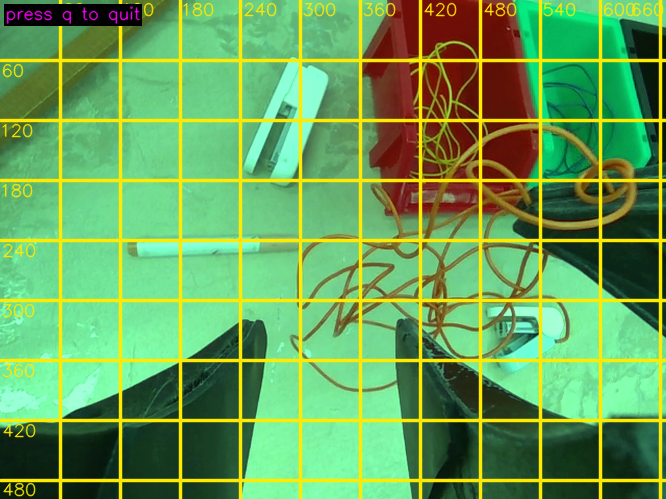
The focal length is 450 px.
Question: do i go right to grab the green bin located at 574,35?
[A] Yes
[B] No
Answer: [A] Yes

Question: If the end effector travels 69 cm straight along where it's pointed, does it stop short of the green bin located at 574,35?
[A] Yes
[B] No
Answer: [B] No

